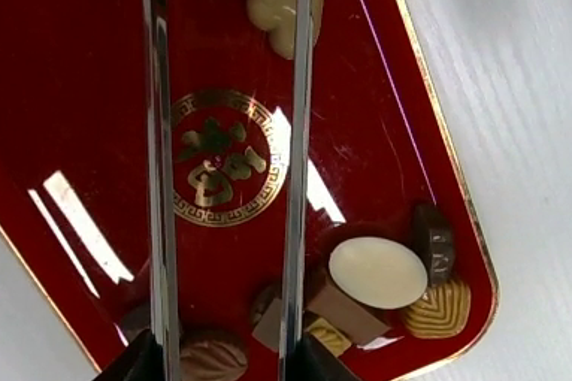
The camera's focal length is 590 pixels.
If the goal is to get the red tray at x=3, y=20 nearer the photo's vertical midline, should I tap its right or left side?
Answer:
left
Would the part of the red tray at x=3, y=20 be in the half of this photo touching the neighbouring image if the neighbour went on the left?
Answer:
yes
